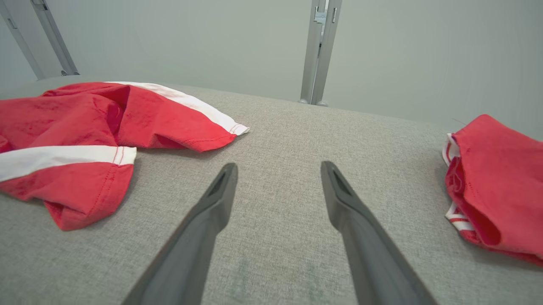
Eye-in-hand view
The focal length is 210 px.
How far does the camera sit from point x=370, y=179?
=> Approximately 0.221 m
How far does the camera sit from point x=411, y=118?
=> Approximately 0.647 m
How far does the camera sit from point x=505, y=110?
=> Approximately 0.562 m
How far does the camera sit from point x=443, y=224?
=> Approximately 0.183 m
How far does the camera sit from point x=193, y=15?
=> Approximately 0.635 m
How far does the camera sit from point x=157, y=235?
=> Approximately 0.165 m
